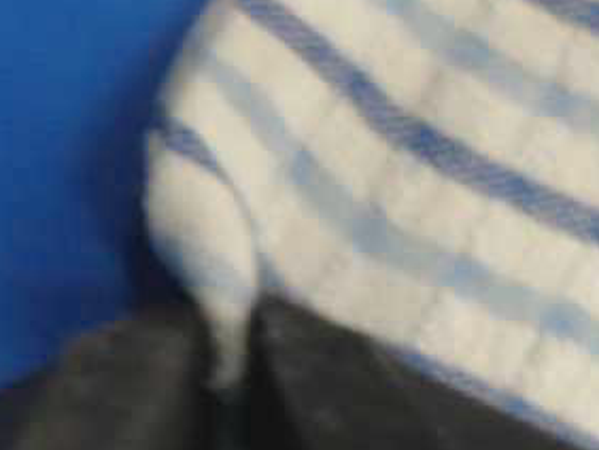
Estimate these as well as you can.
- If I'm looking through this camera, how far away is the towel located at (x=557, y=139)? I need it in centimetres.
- Somewhere near 17.6 centimetres.
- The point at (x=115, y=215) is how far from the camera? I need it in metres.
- 0.168 metres, roughly.
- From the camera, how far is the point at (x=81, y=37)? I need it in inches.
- Its depth is about 7.0 inches.
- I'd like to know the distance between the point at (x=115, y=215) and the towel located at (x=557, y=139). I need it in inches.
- 2.2 inches or so.
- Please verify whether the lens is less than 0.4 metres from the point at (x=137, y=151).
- yes
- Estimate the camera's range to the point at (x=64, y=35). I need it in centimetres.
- Maybe 17.8 centimetres.
